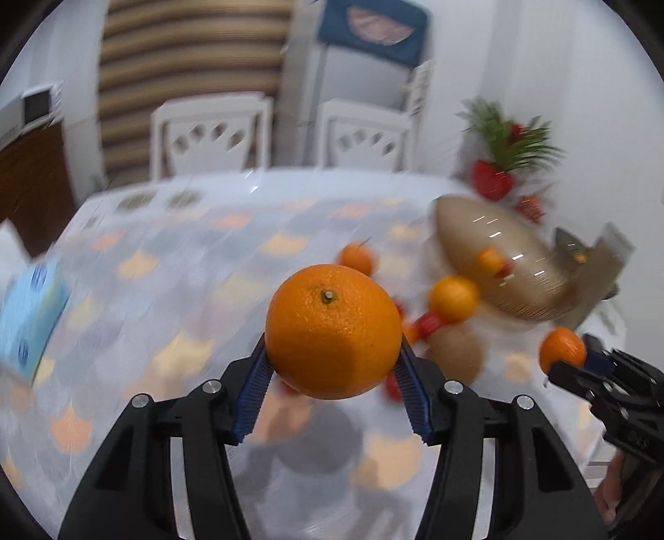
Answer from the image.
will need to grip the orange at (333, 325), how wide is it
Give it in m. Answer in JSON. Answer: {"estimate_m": 0.050}
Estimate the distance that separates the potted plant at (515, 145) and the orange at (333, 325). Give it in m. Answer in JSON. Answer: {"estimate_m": 0.816}
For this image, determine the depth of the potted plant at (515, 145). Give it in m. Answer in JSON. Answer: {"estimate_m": 0.545}
